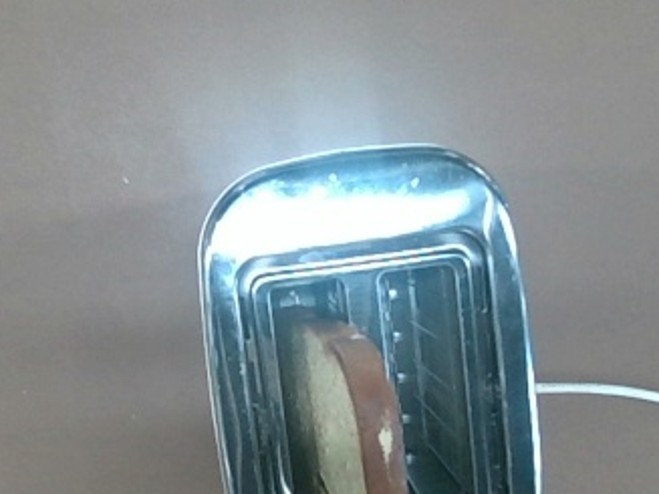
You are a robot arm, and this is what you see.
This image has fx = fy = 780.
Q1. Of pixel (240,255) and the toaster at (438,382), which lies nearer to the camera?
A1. Pixel (240,255).

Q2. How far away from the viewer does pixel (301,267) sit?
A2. 37.2 centimetres.

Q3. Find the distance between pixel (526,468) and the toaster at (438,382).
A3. 7.3 centimetres.

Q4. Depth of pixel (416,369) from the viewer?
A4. 47.6 centimetres.

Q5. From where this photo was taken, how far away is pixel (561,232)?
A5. 57.1 centimetres.

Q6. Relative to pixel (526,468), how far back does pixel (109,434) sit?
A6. 15.8 centimetres.

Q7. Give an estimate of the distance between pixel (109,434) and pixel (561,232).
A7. 35.1 centimetres.

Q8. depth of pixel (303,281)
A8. 37.4 centimetres.

